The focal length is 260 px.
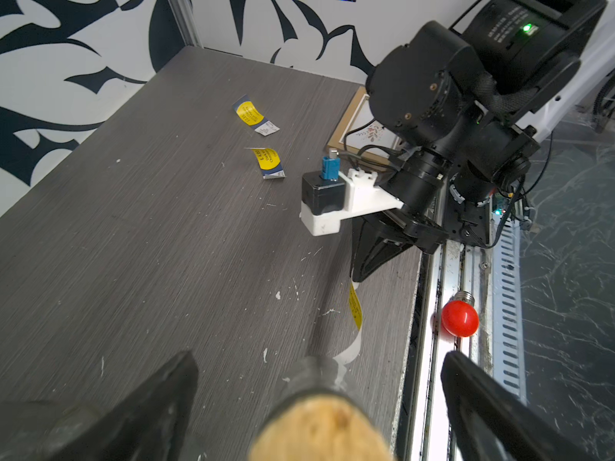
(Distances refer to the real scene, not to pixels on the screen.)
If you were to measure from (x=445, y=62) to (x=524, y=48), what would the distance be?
85mm

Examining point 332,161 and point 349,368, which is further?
point 349,368

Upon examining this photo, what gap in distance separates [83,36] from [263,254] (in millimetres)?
570

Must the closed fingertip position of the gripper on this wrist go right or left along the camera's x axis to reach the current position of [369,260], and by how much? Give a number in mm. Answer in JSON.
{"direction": "right", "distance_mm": 69}

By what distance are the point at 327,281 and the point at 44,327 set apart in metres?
0.406

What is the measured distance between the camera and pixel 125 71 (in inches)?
24.30

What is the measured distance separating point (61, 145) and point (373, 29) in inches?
28.28

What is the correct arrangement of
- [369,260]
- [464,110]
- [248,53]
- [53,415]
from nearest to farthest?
[464,110]
[369,260]
[53,415]
[248,53]

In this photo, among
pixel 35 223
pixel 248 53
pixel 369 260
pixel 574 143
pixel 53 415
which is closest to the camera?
pixel 369 260

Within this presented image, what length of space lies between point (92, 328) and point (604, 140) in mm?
976

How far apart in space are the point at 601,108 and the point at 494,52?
0.601 metres

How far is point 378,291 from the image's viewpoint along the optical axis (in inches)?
15.31

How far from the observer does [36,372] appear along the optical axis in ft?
1.167

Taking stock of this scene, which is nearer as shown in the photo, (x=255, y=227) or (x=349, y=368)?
(x=349, y=368)

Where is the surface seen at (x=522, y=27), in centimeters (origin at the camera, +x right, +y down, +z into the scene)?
(16.5, -14.6, 18.8)

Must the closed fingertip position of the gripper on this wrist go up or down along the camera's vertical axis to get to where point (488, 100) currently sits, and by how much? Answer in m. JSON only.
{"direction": "up", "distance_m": 0.143}

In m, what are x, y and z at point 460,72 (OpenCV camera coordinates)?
(0.104, -0.101, 0.169)

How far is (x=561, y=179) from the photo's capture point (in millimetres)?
468

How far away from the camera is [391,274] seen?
0.400 metres

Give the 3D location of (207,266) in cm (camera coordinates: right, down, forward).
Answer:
(-15.7, 5.2, 41.4)

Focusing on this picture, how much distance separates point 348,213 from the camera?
228 millimetres

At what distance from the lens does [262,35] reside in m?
0.689

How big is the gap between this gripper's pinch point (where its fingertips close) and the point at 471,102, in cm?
21.7

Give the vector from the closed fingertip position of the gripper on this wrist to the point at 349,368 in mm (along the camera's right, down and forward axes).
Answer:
(52, 121, 245)

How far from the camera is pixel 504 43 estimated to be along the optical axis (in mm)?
194

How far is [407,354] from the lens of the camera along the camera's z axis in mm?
350
